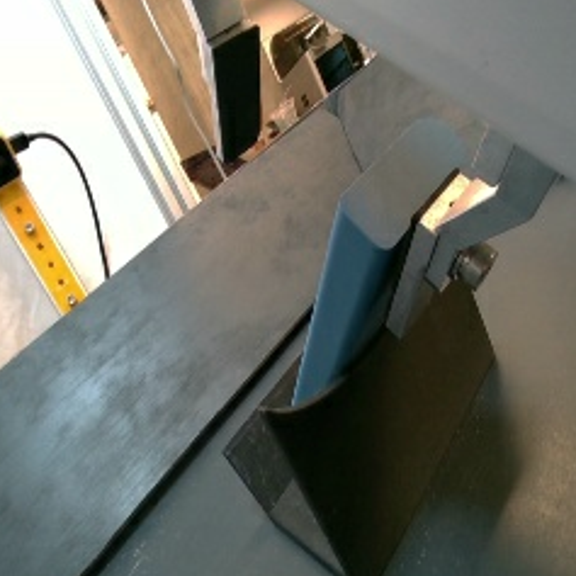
> how far away is the spot at pixel <122, 346> from the spot at pixel <487, 518>
I need it in metres. Leave out the unit.
0.355
> Is the spot at pixel <278, 202> in front of the spot at pixel <365, 555>, as seen from the camera? (Y/N)
N.
> Quick one: depth of the spot at pixel <487, 518>? I need it in metres. Leave out the unit.
0.145
> how about the spot at pixel <78, 518>, is it farther than 0.47 m from the camera
(Y/N)
N.
